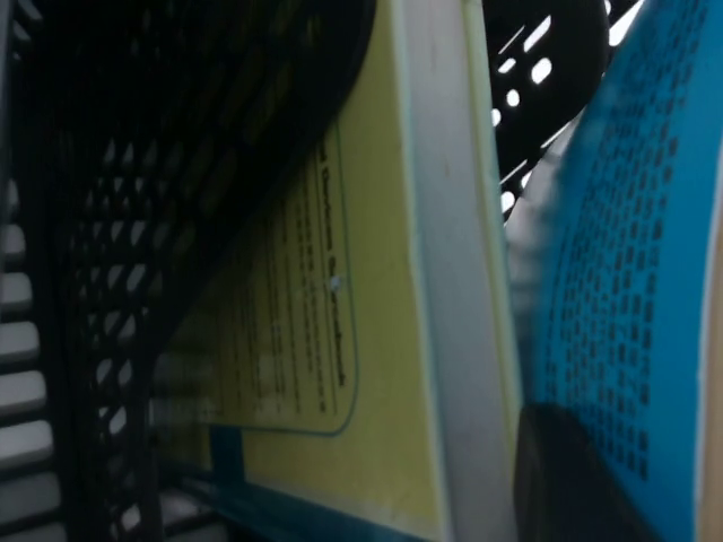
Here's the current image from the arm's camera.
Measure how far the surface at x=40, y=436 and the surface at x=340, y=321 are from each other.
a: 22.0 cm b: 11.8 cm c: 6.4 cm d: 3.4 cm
a

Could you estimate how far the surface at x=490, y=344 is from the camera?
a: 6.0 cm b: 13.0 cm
b

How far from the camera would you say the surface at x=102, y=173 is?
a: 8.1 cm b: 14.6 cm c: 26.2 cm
c

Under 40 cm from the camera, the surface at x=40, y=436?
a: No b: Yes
b

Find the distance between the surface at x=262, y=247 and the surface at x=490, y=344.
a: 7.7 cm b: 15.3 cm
a

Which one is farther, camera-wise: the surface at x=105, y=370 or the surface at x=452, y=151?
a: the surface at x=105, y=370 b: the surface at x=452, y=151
a

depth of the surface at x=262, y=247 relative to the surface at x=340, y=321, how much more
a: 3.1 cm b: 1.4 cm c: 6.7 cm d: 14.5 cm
a

